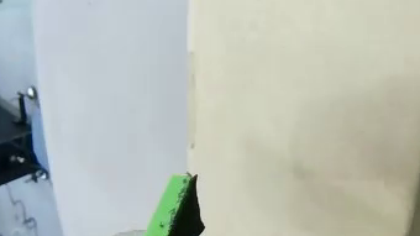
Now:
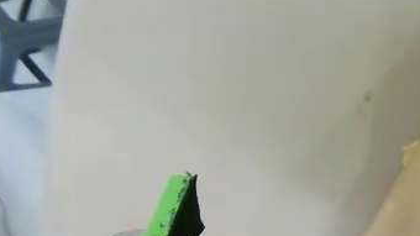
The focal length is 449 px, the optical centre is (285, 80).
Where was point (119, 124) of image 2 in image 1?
[86, 160]
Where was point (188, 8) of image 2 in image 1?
[96, 37]
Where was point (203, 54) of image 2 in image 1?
[115, 74]
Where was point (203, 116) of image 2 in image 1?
[131, 132]
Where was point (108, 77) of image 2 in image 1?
[69, 120]
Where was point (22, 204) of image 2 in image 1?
out of view
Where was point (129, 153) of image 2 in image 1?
[99, 186]
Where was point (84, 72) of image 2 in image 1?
[56, 121]
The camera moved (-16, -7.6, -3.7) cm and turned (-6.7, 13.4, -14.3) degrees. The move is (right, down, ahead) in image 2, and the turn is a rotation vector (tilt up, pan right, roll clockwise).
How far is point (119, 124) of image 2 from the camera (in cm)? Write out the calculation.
In image 1: (86, 160)
Lens distortion: too large to triangulate
Depth ≈ 43.5 cm
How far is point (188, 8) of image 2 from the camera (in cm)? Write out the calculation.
In image 1: (96, 37)
Lens distortion: too large to triangulate
Depth ≈ 37.5 cm
